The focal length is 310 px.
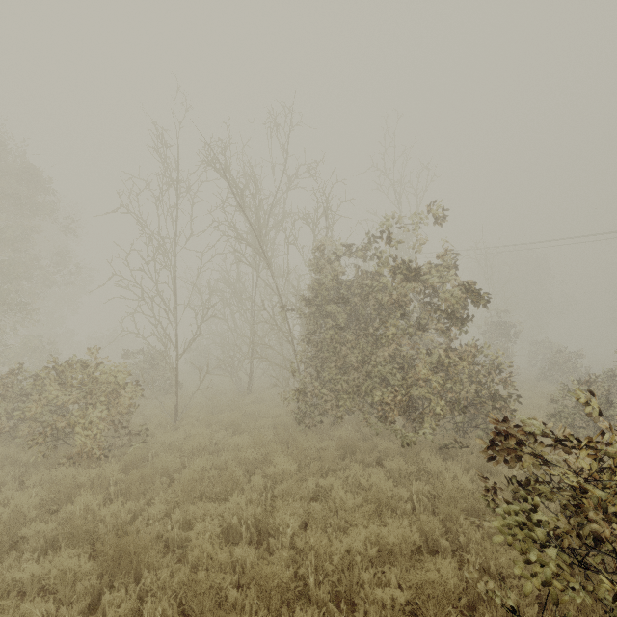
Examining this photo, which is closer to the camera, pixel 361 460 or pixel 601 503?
pixel 601 503

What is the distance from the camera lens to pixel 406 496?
606cm

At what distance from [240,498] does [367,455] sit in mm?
3605

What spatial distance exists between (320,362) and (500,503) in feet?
18.4

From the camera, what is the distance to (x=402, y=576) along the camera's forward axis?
412 centimetres

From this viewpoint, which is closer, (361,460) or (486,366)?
(361,460)

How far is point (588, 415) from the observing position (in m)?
3.42

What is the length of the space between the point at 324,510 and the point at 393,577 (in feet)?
5.21

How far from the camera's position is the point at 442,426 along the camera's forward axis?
32.8 ft

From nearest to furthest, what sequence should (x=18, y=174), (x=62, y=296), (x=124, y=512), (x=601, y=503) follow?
(x=601, y=503) → (x=124, y=512) → (x=18, y=174) → (x=62, y=296)

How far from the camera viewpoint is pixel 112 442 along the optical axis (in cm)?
895

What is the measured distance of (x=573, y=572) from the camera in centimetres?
323

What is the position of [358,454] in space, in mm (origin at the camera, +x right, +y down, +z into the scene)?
(1273, 3745, 7910)

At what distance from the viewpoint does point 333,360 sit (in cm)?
885

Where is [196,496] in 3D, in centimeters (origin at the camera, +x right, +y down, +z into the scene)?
(-210, 352, 576)

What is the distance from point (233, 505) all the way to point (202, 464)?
1.67m

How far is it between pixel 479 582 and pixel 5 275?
66.0ft

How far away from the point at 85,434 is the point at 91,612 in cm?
394

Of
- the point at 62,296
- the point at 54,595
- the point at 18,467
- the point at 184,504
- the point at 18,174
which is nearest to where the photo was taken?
the point at 54,595

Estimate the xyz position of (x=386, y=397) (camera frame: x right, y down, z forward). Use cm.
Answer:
(186, 214, 739)

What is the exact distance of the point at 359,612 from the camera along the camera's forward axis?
3.69m

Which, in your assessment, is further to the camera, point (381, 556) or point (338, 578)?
point (381, 556)

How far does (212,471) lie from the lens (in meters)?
6.70
